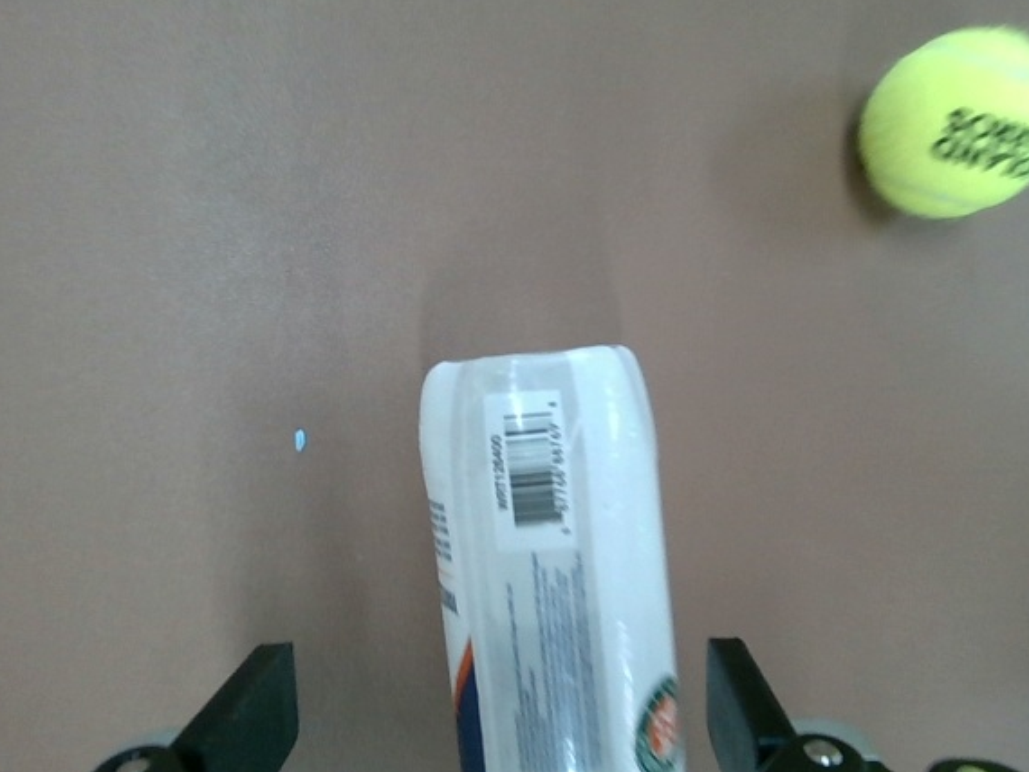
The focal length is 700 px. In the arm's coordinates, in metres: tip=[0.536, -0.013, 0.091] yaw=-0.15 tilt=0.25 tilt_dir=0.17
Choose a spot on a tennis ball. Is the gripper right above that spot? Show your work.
Tennis ball: pixel (966, 116)
Spot straight below the gripper: (478, 601)
Error right in the image ≈ 0.177 m
Error up in the image ≈ 0.155 m
Image right, in the arm's axes = (cos(yaw), sin(yaw)) = (cos(-0.15), sin(-0.15)) = (0.989, -0.149)
Image up, in the arm's axes = (-sin(yaw), cos(yaw)) = (0.149, 0.989)
Move = error right × image right + error up × image up = 0.177 × (0.989, -0.149) + 0.155 × (0.149, 0.989) = (0.198, 0.127) m
Target = tip + move = (0.536, -0.013) + (0.198, 0.127) = (0.734, 0.114) m
Distance to move = √(0.198² + 0.127²) = 0.235 m
Lined up (within 0.02 m)? 0.235 ≥ 0.02, so no
